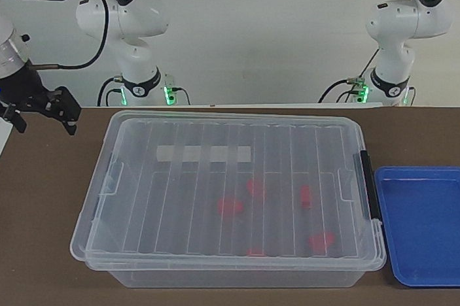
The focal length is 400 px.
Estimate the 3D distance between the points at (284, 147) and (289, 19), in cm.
98.2
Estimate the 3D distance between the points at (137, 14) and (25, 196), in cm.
56.4
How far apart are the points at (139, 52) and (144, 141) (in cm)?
41.7
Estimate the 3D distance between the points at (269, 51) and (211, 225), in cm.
124.1
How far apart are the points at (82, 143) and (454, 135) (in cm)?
108.6
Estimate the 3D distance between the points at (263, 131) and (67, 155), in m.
0.577
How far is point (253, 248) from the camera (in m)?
0.775
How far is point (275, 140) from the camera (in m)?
0.940
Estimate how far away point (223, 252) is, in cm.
76.8
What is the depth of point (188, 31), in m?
1.713
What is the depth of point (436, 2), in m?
1.076
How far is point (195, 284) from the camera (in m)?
0.910
